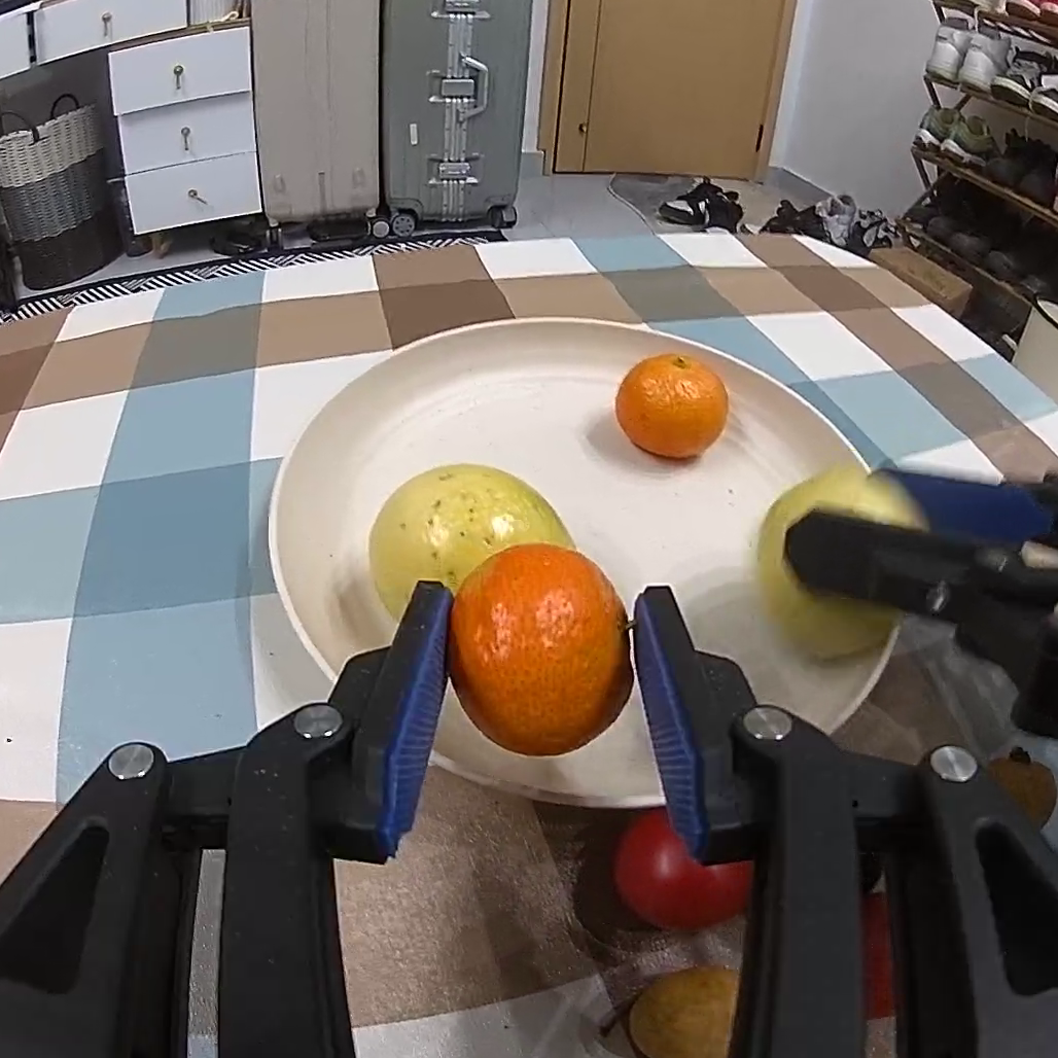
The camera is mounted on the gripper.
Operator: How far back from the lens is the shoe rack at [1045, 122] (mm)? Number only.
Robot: 1149
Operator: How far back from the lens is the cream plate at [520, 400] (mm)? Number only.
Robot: 301
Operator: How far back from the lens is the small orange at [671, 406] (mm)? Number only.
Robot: 266
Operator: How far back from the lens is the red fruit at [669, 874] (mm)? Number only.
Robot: 128
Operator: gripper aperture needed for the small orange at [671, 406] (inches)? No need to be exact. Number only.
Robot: 2
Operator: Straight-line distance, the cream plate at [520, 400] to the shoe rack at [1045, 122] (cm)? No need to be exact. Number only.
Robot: 182
